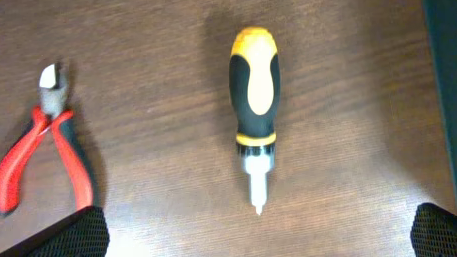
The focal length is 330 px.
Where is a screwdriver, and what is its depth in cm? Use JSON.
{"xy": [255, 80], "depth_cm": 17.9}
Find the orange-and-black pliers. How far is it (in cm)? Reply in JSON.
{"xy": [51, 116], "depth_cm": 20.5}
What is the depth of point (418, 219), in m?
0.094
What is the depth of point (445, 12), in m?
0.184
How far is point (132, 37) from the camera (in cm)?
20.5
